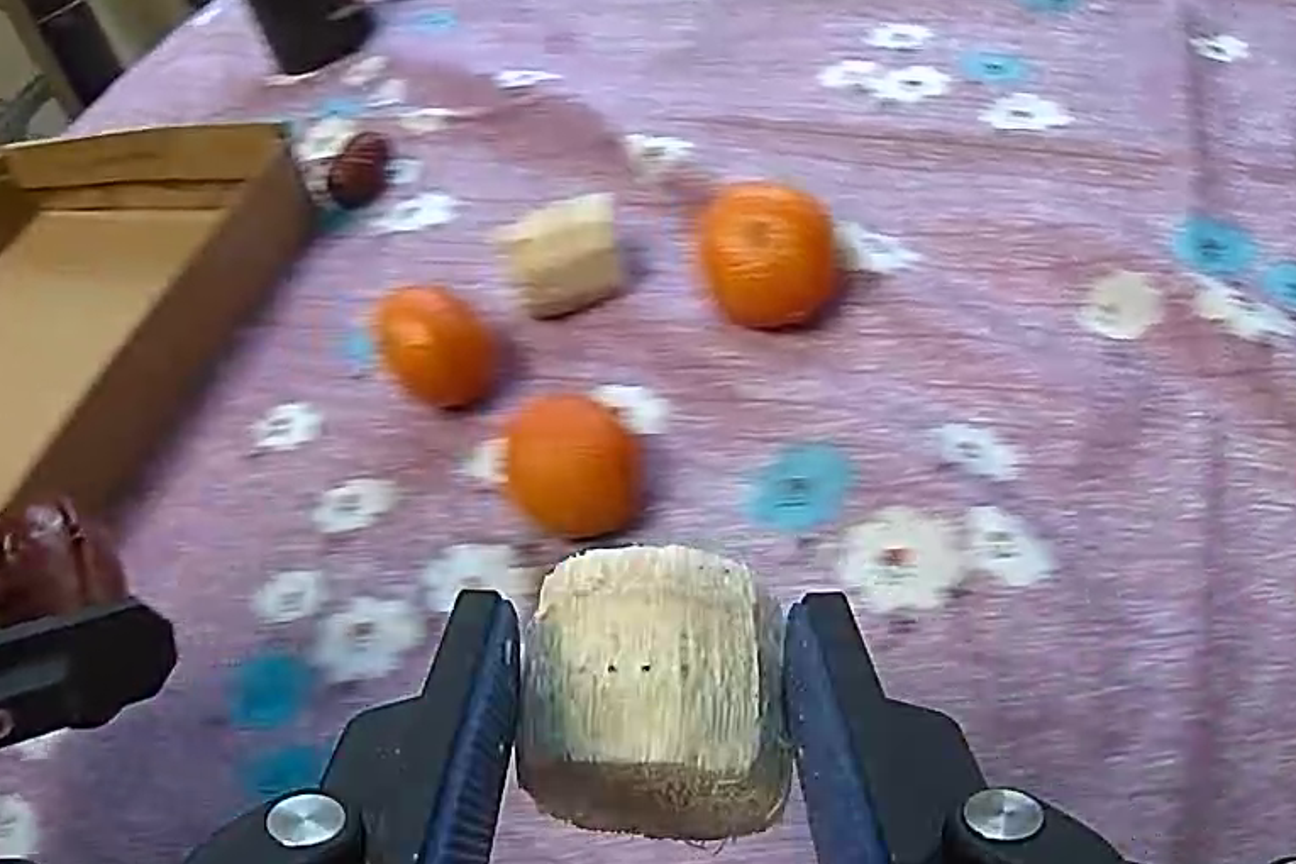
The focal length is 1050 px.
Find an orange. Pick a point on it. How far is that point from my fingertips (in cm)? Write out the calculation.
Where the fingertips would meet: at (654, 640), depth ≈ 12.9 cm
Orange: at (771, 268), depth ≈ 25.3 cm
Ahead = object depth − fingertip depth = 25.3 − 12.9 = 12.4 cm
Right of the fingertips ≈ 3.0 cm
Down from the fingertips ≈ -5.7 cm
Distance = √(ahead² + right² + down²) = √(12.4² + 3.0² + (-5.7)²) = 14.0 cm
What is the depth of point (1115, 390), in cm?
22.4
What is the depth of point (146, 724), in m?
0.23
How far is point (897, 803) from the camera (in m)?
0.08
